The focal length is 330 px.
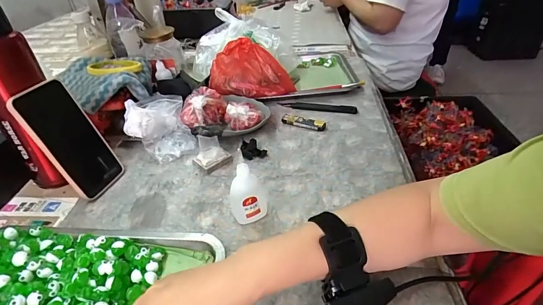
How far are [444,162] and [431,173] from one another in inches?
2.43

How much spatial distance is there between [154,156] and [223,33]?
1.187 ft

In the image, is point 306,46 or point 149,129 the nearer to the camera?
point 149,129

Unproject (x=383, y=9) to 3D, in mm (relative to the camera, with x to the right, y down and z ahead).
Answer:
(323, -414, 967)

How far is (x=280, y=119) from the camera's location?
61.4 centimetres

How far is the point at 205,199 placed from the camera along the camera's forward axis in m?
0.461

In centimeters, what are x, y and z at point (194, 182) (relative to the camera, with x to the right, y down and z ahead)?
(-11.3, 4.3, 49.1)

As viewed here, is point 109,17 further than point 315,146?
Yes

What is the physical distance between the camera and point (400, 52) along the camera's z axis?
1.080 metres

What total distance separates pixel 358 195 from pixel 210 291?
0.247 meters

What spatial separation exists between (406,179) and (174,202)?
0.323 metres

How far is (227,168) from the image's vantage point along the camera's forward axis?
515mm

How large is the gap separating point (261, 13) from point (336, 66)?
638mm

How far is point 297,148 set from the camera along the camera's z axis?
0.540 meters

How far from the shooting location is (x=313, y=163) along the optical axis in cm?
50.6

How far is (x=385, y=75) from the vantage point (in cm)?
109.9

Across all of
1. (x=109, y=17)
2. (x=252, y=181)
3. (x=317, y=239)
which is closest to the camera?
(x=317, y=239)

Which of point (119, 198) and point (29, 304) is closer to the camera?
point (29, 304)

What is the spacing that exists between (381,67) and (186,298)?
1.016 meters

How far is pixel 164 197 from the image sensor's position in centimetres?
46.8

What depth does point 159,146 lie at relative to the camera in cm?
54.4

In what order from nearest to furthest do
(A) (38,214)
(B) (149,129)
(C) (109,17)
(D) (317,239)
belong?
1. (D) (317,239)
2. (A) (38,214)
3. (B) (149,129)
4. (C) (109,17)

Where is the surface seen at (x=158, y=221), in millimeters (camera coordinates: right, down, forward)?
(-146, 90, 432)
